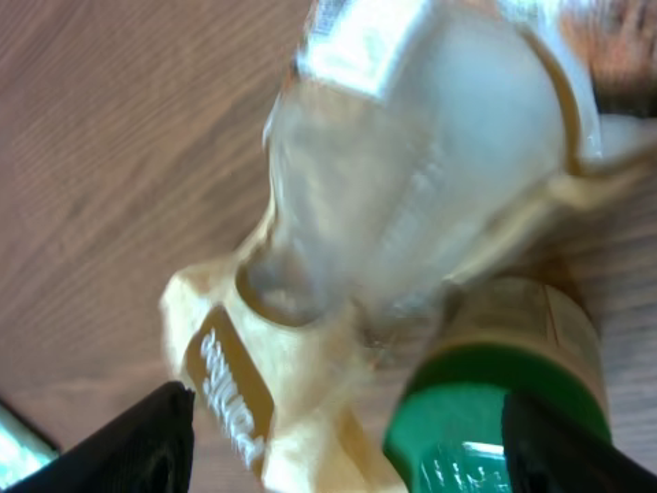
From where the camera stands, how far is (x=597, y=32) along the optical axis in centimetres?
14.1

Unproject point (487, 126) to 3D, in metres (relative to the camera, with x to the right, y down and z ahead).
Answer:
(0.060, -0.045, 0.163)

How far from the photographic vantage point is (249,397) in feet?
0.51

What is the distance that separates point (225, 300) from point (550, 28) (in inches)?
5.90

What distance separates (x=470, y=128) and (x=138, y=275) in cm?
23.3

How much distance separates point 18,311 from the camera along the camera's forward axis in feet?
1.27

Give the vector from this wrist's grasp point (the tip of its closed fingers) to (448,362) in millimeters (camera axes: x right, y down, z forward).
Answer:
(30, 0, 37)

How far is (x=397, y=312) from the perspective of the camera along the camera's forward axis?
8.17 inches

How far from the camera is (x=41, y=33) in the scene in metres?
0.27

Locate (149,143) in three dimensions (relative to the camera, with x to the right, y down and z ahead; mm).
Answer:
(-102, -59, 261)

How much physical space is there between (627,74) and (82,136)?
0.954 ft

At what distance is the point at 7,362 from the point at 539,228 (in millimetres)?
466

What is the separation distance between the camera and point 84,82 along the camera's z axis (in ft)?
0.89

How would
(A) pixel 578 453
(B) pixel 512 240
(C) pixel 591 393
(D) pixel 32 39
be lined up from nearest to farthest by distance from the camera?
1. (A) pixel 578 453
2. (C) pixel 591 393
3. (B) pixel 512 240
4. (D) pixel 32 39

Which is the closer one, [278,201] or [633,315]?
[633,315]

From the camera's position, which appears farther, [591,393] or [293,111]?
[293,111]

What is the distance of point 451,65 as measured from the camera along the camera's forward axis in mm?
162

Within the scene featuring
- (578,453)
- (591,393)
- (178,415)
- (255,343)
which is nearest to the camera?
(578,453)

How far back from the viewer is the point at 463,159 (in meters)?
0.17

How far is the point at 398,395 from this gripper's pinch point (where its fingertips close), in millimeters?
147

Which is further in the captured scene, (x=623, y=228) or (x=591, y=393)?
(x=623, y=228)

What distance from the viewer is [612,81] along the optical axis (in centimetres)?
14.3

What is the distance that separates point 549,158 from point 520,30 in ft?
0.15

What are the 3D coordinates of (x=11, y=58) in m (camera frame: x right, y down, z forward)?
(-0.199, -0.119, 0.292)

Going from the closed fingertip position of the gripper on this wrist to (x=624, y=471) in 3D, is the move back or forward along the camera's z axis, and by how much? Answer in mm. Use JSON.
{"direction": "back", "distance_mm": 38}

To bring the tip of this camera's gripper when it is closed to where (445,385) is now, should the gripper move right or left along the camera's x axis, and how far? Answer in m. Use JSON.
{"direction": "right", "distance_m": 0.027}

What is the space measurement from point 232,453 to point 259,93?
24.3 cm
